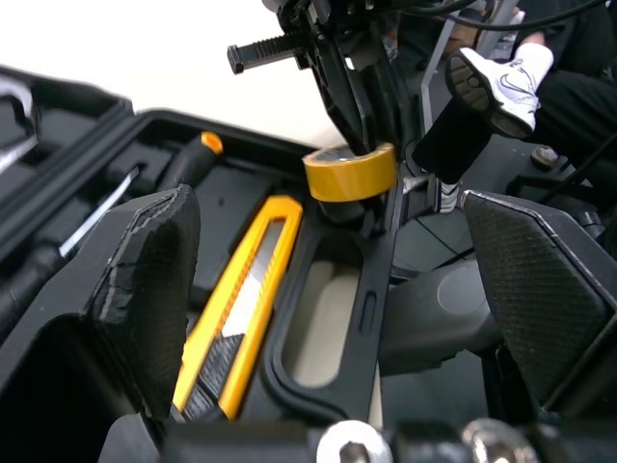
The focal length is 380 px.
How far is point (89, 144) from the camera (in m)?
0.24
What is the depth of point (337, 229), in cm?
23.6
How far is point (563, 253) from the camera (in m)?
0.06
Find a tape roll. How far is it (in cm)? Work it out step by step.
Location: (341, 176)
Edge pixels: (307, 180), (395, 166)
Size in pixels = sqrt((395 - 307)^2 + (180 - 166)^2) = 89 px
True size ≈ 4.8 cm
Distance = focal length * true size / size in pixels = 380 * 4.8 / 89 = 20.5 cm
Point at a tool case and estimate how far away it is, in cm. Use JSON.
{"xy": [93, 137], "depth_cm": 24.7}
